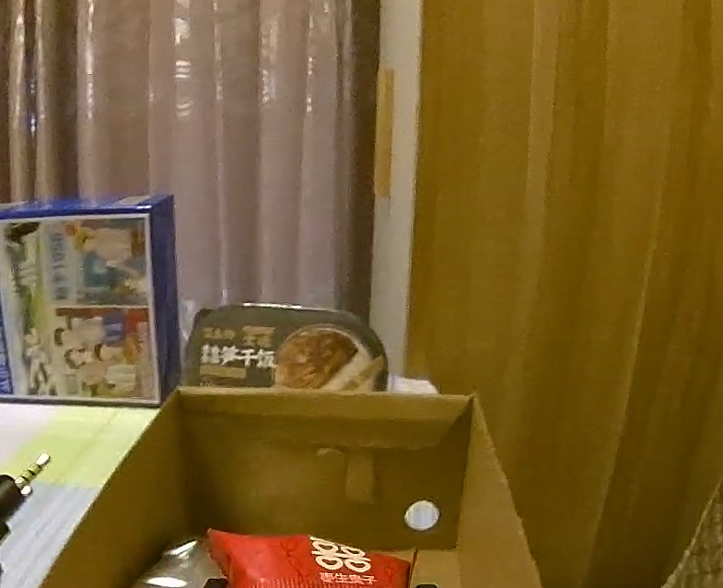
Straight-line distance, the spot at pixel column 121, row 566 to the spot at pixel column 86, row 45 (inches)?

58 in.

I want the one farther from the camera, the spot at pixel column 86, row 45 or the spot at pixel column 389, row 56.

The spot at pixel column 86, row 45.

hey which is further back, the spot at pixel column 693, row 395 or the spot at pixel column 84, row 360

The spot at pixel column 693, row 395.

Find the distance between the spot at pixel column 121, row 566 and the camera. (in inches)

13 in.

